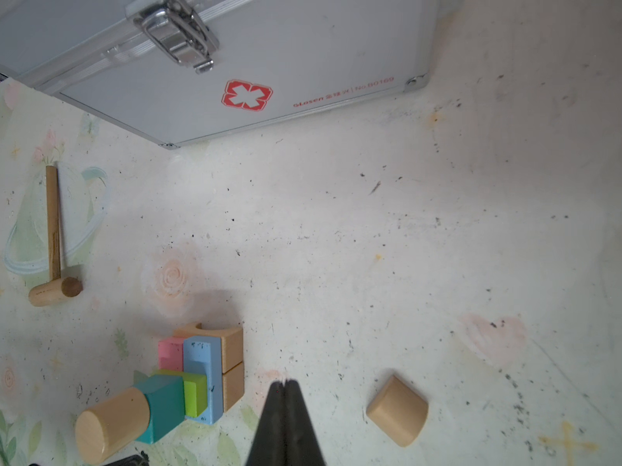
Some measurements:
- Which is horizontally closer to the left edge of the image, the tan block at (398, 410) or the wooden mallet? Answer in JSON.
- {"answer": "the wooden mallet"}
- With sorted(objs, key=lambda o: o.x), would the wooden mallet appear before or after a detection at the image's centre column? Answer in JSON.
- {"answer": "before"}
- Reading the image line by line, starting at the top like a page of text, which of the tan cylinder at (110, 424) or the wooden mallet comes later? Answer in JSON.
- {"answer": "the tan cylinder"}
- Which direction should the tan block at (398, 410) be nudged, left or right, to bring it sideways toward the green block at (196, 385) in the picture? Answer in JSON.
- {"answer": "left"}
